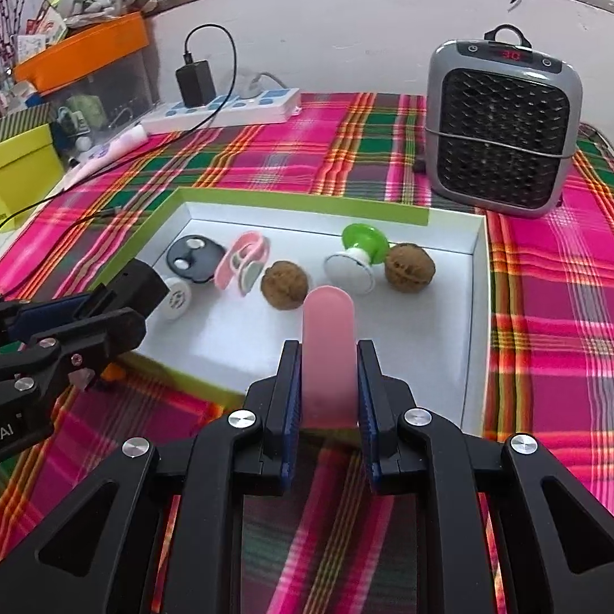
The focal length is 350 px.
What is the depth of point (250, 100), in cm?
44.0
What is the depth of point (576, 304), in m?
0.190
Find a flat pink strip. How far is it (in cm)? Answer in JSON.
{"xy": [330, 326], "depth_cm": 11.2}
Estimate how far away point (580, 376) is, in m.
0.155
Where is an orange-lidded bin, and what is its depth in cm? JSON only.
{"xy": [89, 54], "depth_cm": 39.5}
